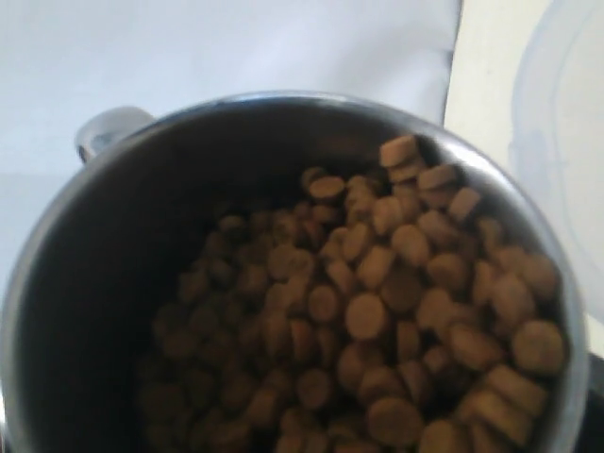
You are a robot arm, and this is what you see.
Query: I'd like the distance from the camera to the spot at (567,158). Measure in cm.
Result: 29.8
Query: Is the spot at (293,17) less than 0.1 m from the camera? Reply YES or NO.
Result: NO.
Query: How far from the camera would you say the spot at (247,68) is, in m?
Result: 0.341
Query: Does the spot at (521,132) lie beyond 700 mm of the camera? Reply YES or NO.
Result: NO.
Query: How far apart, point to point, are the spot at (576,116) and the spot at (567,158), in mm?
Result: 26
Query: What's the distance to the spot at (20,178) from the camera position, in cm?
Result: 31.5
